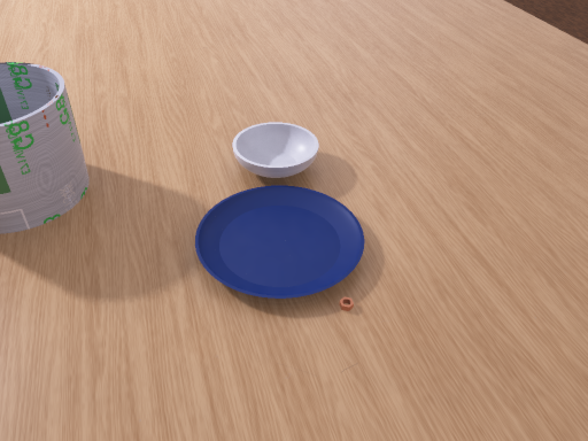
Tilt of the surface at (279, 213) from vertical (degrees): 90 degrees
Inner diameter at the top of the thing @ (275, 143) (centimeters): 8.1 centimeters
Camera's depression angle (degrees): 40 degrees
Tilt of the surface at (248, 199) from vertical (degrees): 62 degrees
